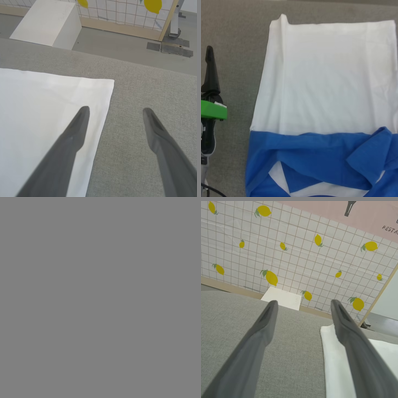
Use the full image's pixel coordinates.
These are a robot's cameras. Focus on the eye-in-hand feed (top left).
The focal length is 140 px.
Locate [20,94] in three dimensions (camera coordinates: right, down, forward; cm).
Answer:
(-14.1, -0.7, 25.6)

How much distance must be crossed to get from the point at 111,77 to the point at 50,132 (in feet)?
0.473

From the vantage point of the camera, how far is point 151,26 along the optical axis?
616 mm

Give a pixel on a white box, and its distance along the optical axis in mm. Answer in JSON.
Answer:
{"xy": [47, 23], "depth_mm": 622}

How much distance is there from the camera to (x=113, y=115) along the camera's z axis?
224mm

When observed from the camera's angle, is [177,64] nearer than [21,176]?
No

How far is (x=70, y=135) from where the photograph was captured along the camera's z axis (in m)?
0.082

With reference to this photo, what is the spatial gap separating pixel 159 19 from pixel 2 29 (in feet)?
2.951

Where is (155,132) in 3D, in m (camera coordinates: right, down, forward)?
(0.035, 0.021, 0.079)

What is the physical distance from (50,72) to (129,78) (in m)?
0.154

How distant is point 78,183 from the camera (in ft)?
0.627

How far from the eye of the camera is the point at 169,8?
51.6cm

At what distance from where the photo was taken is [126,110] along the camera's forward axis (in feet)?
0.741

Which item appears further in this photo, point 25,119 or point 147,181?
point 25,119

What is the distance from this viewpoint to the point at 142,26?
63.7cm

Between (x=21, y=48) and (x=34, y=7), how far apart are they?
20.07 inches

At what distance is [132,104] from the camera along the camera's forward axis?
0.229 m

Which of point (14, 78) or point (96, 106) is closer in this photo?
point (96, 106)
